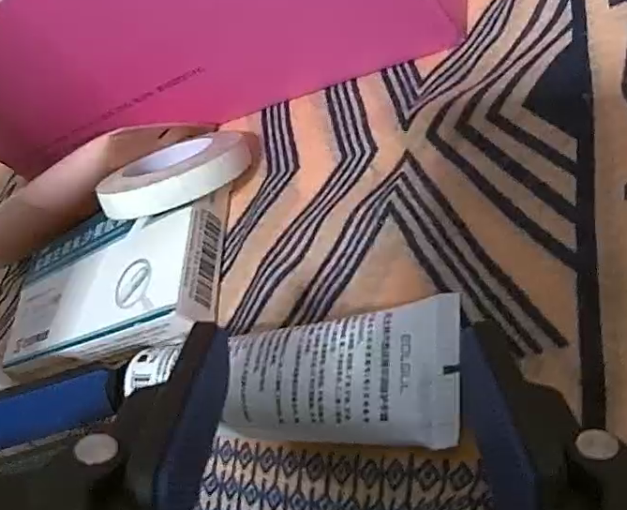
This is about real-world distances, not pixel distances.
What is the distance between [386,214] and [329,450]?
6.7 cm

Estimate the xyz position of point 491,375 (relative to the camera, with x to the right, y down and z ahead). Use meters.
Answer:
(0.031, 0.022, 0.098)

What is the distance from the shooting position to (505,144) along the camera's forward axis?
0.483 ft

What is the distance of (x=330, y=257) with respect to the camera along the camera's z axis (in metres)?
0.168

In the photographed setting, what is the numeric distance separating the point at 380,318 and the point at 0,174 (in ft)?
1.343

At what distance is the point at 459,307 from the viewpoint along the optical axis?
5.09 inches

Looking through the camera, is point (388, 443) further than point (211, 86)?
No

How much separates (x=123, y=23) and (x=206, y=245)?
0.088 m

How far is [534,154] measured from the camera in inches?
5.52

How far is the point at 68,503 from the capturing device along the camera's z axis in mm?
69

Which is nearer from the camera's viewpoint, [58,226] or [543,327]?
[543,327]

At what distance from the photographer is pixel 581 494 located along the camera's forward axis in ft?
0.232

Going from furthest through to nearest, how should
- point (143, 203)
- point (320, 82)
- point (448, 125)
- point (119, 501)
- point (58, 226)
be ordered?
point (58, 226)
point (320, 82)
point (143, 203)
point (448, 125)
point (119, 501)

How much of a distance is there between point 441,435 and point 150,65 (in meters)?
0.175

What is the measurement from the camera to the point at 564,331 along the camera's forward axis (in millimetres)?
115

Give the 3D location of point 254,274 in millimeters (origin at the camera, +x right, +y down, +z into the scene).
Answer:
(-19, 6, 184)

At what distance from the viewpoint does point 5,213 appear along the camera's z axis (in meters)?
0.260
